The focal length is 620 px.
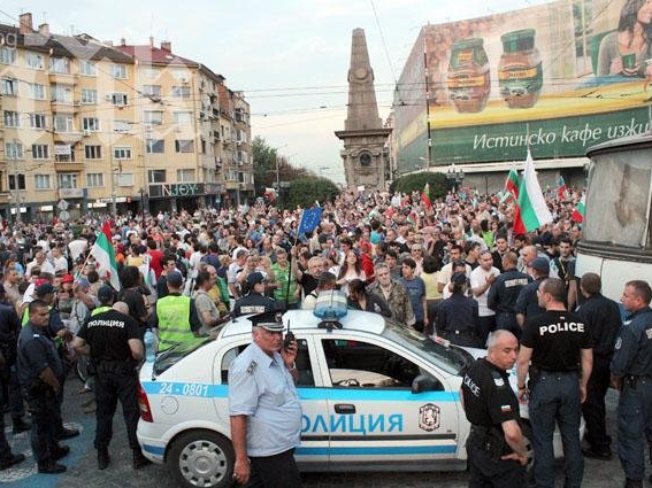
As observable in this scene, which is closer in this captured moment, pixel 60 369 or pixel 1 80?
pixel 60 369

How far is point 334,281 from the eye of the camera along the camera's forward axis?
771 cm

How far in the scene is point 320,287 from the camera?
7.82 m

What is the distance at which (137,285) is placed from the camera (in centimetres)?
842

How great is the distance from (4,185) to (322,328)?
49.1m

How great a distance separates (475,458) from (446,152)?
192 feet

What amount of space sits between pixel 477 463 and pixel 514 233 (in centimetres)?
864

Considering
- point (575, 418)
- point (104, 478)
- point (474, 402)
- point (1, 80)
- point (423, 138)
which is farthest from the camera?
point (423, 138)

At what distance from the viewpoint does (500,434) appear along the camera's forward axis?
400 centimetres

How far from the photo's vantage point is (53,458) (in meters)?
6.28

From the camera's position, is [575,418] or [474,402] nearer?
[474,402]

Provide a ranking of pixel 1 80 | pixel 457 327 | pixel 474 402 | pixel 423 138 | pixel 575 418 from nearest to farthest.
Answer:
pixel 474 402 → pixel 575 418 → pixel 457 327 → pixel 1 80 → pixel 423 138

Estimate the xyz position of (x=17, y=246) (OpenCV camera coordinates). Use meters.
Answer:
(-9.27, 0.07, 18.42)

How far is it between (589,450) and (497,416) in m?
2.75

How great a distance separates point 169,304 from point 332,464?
276cm

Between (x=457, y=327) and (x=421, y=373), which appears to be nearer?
(x=421, y=373)

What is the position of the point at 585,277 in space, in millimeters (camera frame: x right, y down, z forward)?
(2432, 312, 5796)

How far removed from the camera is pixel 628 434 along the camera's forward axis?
16.8 ft

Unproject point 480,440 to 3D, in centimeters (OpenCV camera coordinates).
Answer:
(102, 130, 407)

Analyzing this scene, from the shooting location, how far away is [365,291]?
304 inches

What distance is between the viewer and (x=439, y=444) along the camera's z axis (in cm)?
528

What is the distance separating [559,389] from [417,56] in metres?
64.3

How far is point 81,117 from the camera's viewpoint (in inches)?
2184
